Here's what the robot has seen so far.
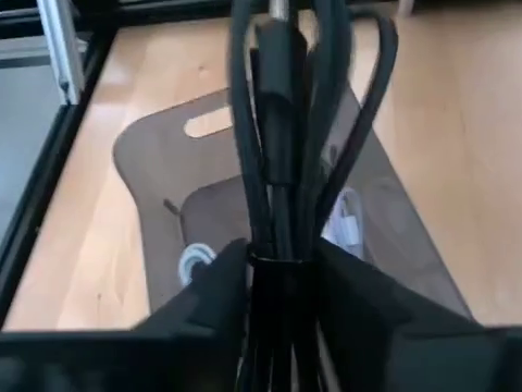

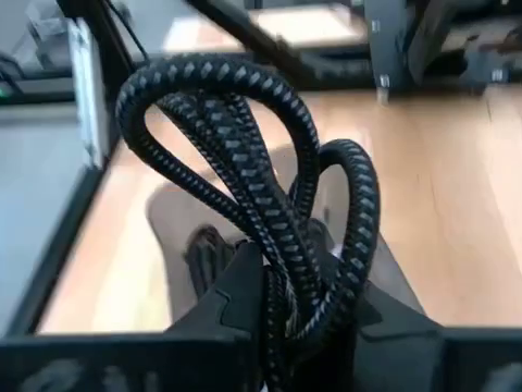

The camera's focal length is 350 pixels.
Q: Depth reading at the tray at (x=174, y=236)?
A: Measured from the camera, the tray at (x=174, y=236) is 27cm away.
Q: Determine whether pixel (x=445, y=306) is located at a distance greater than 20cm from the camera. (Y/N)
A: Y
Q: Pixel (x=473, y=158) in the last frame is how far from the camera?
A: The camera sees pixel (x=473, y=158) in the last frame at a depth of 32cm.
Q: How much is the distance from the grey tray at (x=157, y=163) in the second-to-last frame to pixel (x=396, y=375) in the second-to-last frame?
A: The grey tray at (x=157, y=163) in the second-to-last frame and pixel (x=396, y=375) in the second-to-last frame sit about 20cm from each other.
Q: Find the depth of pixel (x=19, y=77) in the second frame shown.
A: Judging by eye, pixel (x=19, y=77) in the second frame shown is 49cm from the camera.
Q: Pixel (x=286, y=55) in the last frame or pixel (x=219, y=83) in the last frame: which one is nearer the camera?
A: Looking at pixel (x=286, y=55) in the last frame and pixel (x=219, y=83) in the last frame, the camera sits closer to pixel (x=219, y=83) in the last frame.
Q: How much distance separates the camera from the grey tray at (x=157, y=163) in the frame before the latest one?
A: The camera sees the grey tray at (x=157, y=163) in the frame before the latest one at a depth of 23cm.
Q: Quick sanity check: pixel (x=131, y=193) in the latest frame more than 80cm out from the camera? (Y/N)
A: N
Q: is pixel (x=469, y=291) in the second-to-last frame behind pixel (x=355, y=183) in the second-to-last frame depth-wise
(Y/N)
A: N
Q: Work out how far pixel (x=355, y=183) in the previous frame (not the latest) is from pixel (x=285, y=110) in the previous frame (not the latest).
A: The actual distance between pixel (x=355, y=183) in the previous frame (not the latest) and pixel (x=285, y=110) in the previous frame (not the latest) is close to 17cm.
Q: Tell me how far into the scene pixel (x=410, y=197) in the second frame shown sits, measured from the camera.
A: The distance from the camera to pixel (x=410, y=197) in the second frame shown is 31cm.
